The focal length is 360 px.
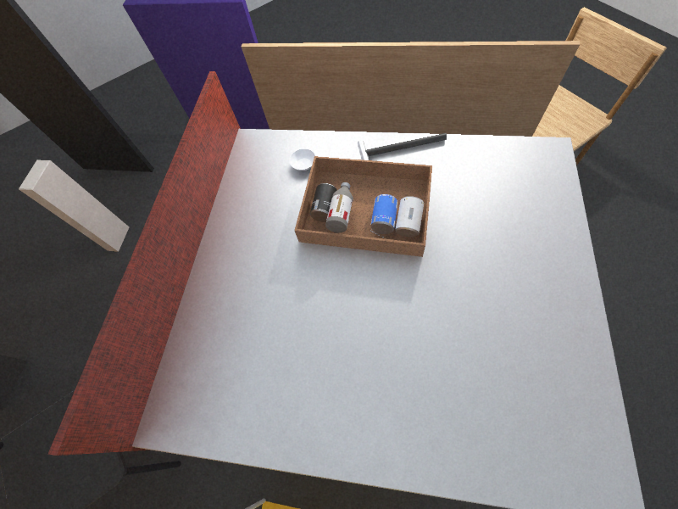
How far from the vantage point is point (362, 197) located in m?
1.240

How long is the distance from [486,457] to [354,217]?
2.499 feet

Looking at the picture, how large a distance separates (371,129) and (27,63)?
185.5 centimetres

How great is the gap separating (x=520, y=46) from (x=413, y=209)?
0.785 metres

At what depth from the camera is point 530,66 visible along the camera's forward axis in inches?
54.23

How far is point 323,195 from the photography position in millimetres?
1167

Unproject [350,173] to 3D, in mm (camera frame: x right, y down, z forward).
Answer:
(41, -288, 1287)

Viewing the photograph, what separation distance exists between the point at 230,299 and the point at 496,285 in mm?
802

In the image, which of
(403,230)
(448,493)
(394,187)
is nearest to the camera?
(448,493)

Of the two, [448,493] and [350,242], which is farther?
[350,242]

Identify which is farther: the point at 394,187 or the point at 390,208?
the point at 394,187

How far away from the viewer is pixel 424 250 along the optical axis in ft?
3.558

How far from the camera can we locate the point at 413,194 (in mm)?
1225

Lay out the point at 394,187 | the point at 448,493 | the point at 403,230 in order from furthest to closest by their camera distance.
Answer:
the point at 394,187 → the point at 403,230 → the point at 448,493

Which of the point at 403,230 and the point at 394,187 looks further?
the point at 394,187

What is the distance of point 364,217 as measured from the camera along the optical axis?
3.946 feet

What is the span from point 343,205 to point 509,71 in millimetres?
908

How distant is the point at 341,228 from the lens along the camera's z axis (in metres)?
1.115

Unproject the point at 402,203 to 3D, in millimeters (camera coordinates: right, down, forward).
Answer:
(197, -160, 1128)

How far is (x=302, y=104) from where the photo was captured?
1.682 meters

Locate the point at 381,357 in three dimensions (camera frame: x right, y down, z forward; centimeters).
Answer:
(11.8, 28.4, 99.8)

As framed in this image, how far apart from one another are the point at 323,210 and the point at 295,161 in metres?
0.298

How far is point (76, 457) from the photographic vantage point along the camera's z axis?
140.7 centimetres
